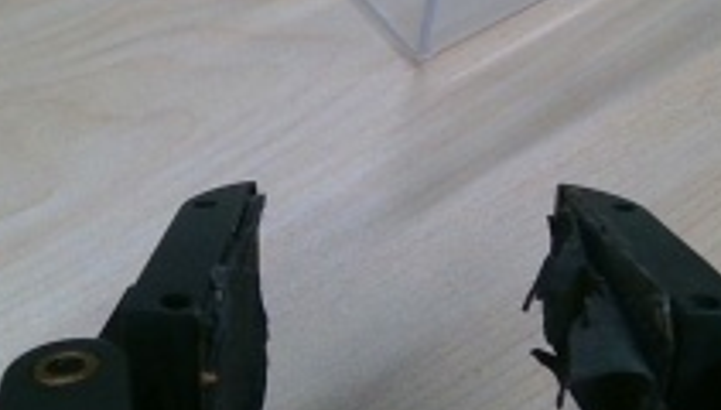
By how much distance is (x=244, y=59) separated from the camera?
18.8 cm

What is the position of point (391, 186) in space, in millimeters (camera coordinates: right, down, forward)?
(7, -4, 171)

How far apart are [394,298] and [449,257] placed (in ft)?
0.05

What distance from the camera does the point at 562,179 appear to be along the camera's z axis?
0.17 m

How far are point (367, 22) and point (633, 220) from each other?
0.384 feet

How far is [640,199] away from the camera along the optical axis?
0.17m

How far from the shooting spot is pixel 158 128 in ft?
0.58

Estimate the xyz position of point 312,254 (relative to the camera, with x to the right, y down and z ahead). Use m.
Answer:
(-0.010, 0.011, 0.161)

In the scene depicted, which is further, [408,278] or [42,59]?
[42,59]

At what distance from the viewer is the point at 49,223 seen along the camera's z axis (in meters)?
0.16

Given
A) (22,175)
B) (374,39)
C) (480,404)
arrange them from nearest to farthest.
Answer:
(480,404) < (22,175) < (374,39)

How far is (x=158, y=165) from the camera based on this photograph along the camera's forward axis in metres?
0.17

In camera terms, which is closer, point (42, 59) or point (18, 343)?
point (18, 343)

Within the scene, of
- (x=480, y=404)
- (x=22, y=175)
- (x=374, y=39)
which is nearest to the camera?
(x=480, y=404)

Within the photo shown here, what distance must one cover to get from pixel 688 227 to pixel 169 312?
0.13m

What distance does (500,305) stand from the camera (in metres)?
0.16

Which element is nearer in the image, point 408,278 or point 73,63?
point 408,278

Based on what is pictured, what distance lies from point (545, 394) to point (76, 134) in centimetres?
12.0

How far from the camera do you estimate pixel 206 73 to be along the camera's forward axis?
0.608ft

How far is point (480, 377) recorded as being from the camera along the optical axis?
0.15 m

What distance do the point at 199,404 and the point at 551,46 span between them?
15.0 cm

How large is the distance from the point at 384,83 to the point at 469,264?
0.05 metres

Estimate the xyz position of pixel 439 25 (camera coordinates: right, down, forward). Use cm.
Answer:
(1.9, -4.3, 17.8)
